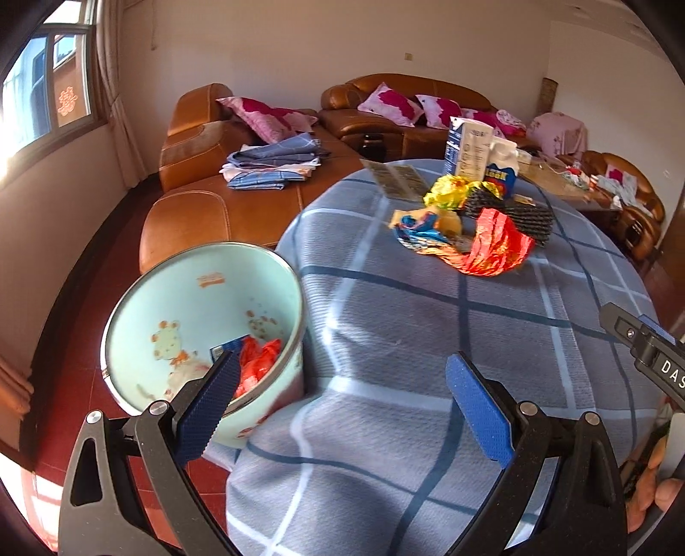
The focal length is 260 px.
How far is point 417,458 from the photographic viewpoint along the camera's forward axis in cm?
13.1

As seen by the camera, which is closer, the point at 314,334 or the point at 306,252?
the point at 314,334

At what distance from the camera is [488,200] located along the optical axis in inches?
10.18

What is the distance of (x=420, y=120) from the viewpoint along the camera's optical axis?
6.540 feet

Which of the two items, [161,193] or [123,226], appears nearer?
[123,226]

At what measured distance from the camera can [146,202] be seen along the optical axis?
5.831 ft

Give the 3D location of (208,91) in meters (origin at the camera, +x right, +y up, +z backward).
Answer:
(-0.784, 1.111, -1.097)

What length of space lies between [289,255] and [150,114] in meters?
2.69

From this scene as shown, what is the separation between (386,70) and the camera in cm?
206.0

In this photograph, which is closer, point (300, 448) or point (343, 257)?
point (300, 448)

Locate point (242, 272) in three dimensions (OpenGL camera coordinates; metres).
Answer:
(-0.123, 0.011, -0.310)

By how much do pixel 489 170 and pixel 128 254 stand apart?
184.6cm

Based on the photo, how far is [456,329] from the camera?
0.19 meters

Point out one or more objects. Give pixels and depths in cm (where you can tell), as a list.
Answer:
- blue plaid tablecloth (492, 325): 20.1 cm
- crumpled red foil wrapper (497, 248): 22.1 cm
- blue-and-orange wrapper (418, 233): 26.2 cm
- black mesh sleeve (514, 212)
- yellow wrapper (448, 193): 31.4 cm
- pale green enamel basin (150, 300): 25.8 cm

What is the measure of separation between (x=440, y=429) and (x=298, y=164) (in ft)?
3.17

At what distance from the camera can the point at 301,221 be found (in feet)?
1.05

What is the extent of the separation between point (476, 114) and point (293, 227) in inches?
107.11

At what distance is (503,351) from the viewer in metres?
0.18
